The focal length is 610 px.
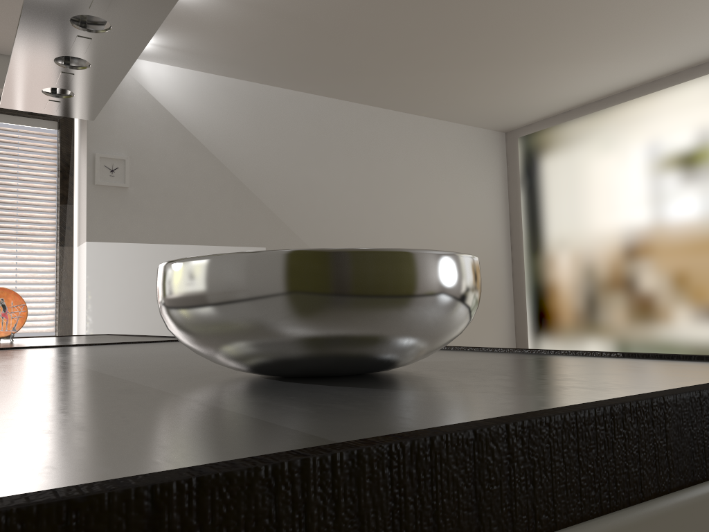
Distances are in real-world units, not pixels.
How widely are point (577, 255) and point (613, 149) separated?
32.5 inches

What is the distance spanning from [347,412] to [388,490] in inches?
4.3

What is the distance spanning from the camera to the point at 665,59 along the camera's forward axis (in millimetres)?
3907

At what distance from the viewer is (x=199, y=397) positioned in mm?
434

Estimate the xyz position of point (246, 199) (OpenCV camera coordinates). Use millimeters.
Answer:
(-698, -433, 3982)

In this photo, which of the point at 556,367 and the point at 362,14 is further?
the point at 362,14

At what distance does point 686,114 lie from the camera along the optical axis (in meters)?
4.04

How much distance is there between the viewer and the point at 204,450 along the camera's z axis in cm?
25

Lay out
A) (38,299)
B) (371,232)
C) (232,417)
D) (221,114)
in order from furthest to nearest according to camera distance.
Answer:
(371,232)
(221,114)
(38,299)
(232,417)

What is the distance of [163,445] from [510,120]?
16.8 feet

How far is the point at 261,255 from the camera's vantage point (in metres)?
0.46

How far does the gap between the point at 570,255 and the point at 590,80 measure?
132 centimetres

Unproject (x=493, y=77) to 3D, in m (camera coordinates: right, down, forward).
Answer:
(0.93, -1.26, 4.11)

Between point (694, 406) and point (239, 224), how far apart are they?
372cm

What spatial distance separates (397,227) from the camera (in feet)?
15.2

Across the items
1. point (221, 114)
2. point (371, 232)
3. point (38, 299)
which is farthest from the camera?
point (371, 232)

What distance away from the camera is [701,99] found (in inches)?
156

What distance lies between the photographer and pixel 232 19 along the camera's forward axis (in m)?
3.21

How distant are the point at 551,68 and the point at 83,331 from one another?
3297 millimetres

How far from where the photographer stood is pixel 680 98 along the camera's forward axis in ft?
13.4

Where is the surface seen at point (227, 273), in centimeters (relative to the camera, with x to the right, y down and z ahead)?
(-10, 1, 47)

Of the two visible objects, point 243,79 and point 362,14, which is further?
point 243,79

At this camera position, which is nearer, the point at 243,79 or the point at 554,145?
the point at 243,79
